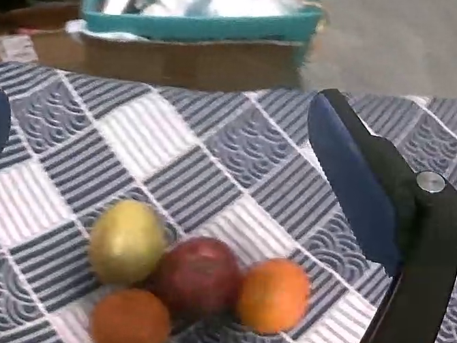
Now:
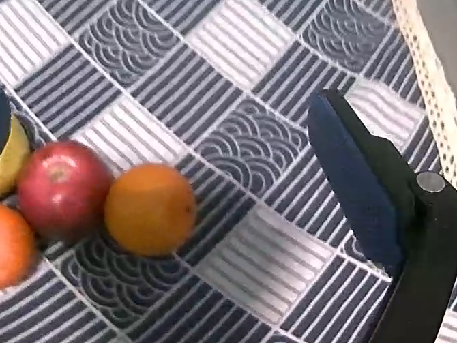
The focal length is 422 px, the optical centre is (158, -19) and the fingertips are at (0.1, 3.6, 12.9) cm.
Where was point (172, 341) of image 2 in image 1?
out of view
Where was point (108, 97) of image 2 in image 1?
[230, 196]
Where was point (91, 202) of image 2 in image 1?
[225, 292]
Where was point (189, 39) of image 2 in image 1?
[302, 149]
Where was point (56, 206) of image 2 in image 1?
[198, 294]
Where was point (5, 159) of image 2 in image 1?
[127, 241]
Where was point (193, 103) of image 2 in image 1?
[303, 205]
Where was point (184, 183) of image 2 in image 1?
[305, 276]
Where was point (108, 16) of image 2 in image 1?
[234, 124]
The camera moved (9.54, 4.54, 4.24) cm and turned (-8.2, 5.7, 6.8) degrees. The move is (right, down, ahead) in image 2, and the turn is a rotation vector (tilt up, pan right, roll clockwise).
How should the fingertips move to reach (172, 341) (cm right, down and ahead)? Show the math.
Same point in image 1: out of view, so can't triangulate
Estimated depth ~ 20.3 cm
Right of the camera ~ 0.9 cm
Down from the camera ~ 23.8 cm
From the fingertips = (right, down, depth) - fingertips = (0.9, 23.8, 20.3) - (0.1, 3.6, 12.9) = (0.8, 20.2, 7.4) cm
Would the fingertips close on that exact spot? no
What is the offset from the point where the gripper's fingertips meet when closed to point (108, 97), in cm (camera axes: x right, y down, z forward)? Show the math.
Same point in image 1: (230, 196)
Lens distortion: too large to triangulate
Estimated depth ~ 35.3 cm
Right of the camera ~ -4.3 cm
Down from the camera ~ 10.0 cm
From the fingertips = (right, down, depth) - fingertips = (-4.3, 10.0, 35.3) - (0.1, 3.6, 12.9) = (-4.4, 6.4, 22.4) cm
Would the fingertips close on that exact spot? no
